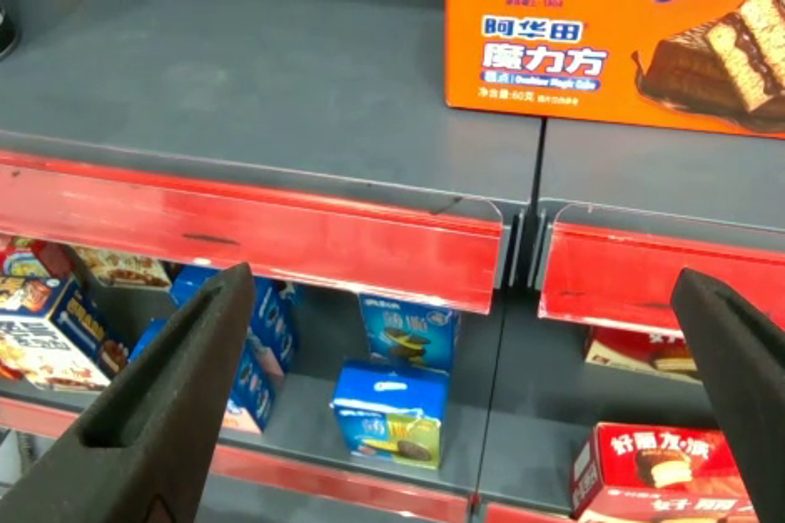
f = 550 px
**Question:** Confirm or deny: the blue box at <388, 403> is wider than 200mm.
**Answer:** No.

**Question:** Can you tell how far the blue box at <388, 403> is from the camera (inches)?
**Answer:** 18.8in.

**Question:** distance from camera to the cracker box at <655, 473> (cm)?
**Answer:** 45.2cm.

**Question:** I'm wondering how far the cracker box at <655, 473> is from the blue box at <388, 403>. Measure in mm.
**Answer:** 233mm.

